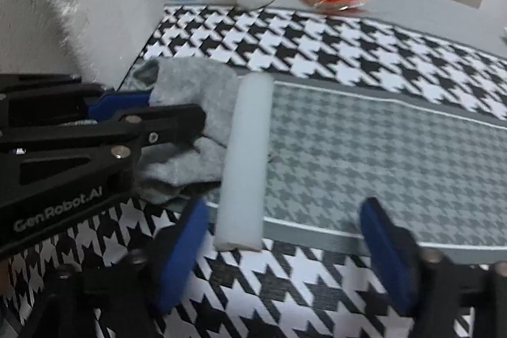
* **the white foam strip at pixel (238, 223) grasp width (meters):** 0.02
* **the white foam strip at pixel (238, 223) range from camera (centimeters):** 12
